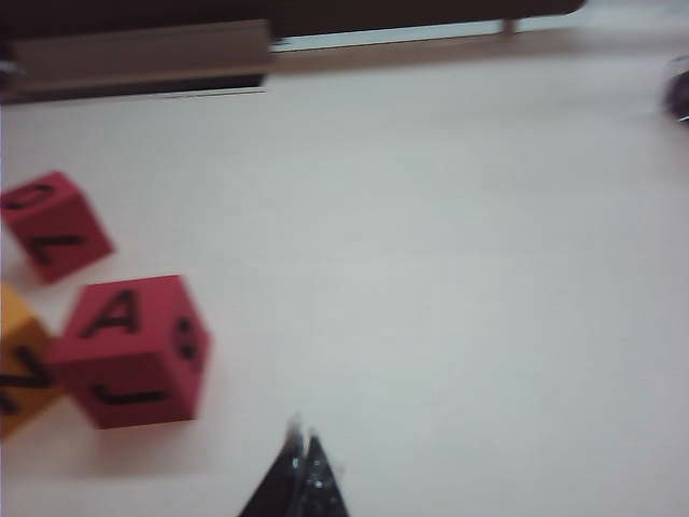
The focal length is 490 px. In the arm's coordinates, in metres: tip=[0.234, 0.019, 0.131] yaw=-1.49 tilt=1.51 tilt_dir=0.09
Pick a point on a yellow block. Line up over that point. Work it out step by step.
Yellow block: at (29, 388)
Where the gripper would land: below the picture
Error right in the picture ≈ -0.167 m
Error up in the picture ≈ 0.104 m
Picture right, in the arm's axes = (cos(yaw), sin(yaw)) = (cos(-1.49), sin(-1.49)) = (0.081, -0.997)
Picture up, in the arm's axes = (-sin(yaw), cos(yaw)) = (0.997, 0.081)
Move = error right · picture right + error up · picture up = -0.167 · (0.081, -0.997) + 0.104 · (0.997, 0.081) = (0.090, 0.175) m
Target = tip + move = (0.234, 0.019) + (0.090, 0.175) = (0.324, 0.194) m
Length of the move = √(0.090² + 0.175²) = 0.197 m
Lined up before the move (within 0.02 m)? 0.197 ≥ 0.02, so no
